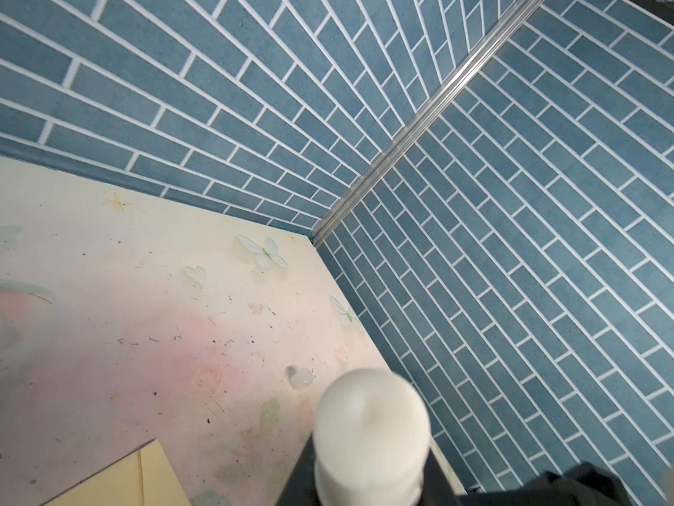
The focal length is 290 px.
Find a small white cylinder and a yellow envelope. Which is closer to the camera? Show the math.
Small white cylinder: at (382, 449), depth ≈ 6.3 cm
Yellow envelope: at (138, 481), depth ≈ 24.3 cm
Compare the depths: 6.3 < 24.3
Closer: small white cylinder
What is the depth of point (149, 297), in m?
0.355
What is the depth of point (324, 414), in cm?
6.8
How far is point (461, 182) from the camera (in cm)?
69.8
